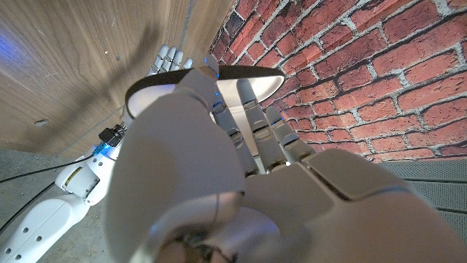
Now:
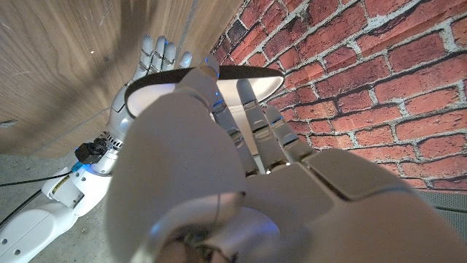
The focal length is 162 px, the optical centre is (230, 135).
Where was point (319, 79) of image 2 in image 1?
[318, 60]
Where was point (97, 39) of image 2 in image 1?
[110, 40]
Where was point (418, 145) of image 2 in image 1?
[422, 114]
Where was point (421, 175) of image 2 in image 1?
[427, 144]
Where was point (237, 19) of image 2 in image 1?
[233, 11]
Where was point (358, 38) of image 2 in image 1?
[352, 14]
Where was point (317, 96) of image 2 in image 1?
[317, 78]
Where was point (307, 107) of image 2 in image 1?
[308, 90]
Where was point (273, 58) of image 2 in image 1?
[272, 45]
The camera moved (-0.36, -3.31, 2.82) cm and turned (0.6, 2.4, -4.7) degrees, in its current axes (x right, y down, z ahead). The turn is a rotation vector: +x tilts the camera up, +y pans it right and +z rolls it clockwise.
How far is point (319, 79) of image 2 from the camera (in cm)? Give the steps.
In image 1: (318, 60)
Lens distortion: small, but non-square pixels can throw off triangulation
Estimated depth ≈ 55.1 cm
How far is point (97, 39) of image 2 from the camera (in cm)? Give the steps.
In image 1: (110, 40)
Lens distortion: small, but non-square pixels can throw off triangulation
Estimated depth ≈ 27.0 cm
